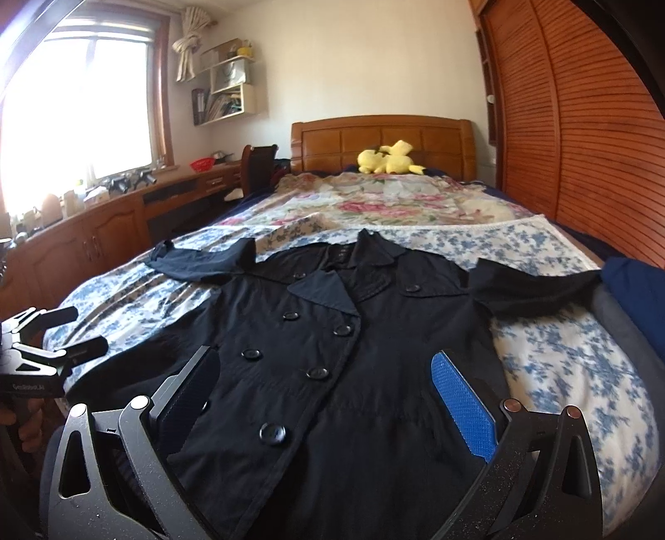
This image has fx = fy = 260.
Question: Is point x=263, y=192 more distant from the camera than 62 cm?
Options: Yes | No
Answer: Yes

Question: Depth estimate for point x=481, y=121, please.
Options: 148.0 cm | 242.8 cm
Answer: 148.0 cm

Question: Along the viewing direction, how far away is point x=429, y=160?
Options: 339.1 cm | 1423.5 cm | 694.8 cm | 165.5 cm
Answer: 165.5 cm

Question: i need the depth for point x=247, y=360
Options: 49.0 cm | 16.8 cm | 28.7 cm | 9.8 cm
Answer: 28.7 cm

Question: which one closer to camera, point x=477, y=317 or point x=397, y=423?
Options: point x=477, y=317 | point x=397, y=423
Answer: point x=397, y=423

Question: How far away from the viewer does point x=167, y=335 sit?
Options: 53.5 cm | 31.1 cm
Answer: 31.1 cm

